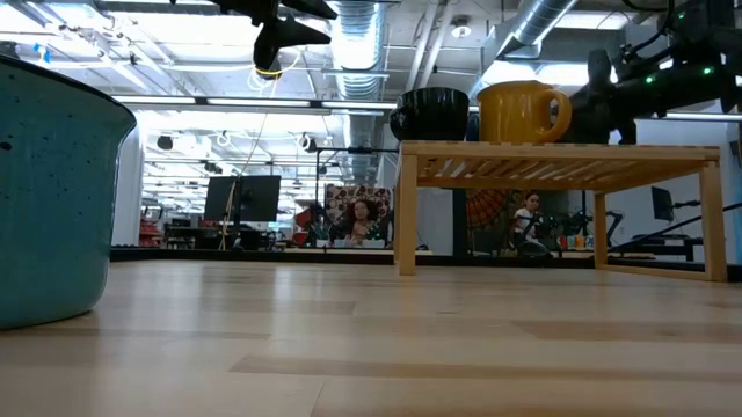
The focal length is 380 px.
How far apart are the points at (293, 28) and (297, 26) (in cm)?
0.8
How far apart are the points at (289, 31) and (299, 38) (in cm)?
1.8
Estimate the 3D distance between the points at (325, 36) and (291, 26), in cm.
4.9
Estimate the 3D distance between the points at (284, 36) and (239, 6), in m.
0.066
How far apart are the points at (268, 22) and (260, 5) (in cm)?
3.2
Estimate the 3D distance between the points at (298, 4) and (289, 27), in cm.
5.6
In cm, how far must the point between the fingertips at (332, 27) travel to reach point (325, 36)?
1.8
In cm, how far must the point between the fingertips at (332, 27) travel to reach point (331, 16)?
2.1
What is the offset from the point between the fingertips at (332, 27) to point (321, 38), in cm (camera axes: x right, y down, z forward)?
-1.6, 1.2, 0.9
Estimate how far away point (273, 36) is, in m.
0.533
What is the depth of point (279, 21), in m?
0.543
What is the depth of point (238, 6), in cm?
49.4
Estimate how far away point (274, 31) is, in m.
0.529
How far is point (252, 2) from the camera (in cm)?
48.8
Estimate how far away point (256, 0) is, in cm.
48.3
